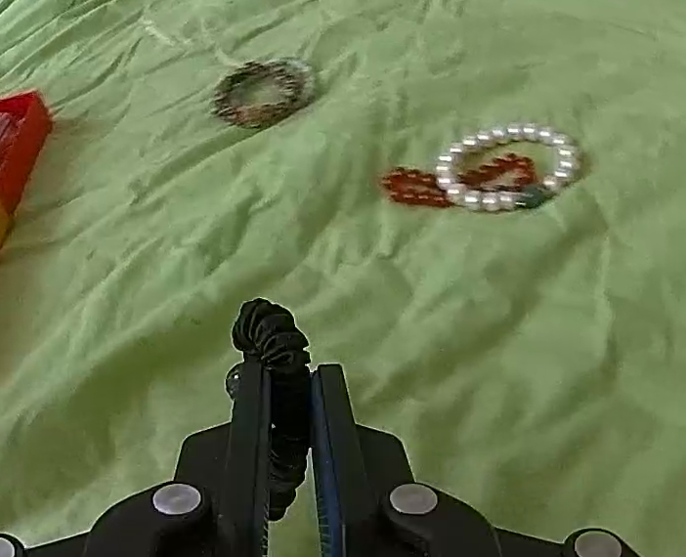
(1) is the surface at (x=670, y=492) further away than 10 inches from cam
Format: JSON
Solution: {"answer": false}
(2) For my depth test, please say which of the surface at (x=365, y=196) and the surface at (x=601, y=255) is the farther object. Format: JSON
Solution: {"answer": "surface at (x=365, y=196)"}
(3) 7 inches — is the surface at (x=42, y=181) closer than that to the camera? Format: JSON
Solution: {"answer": false}
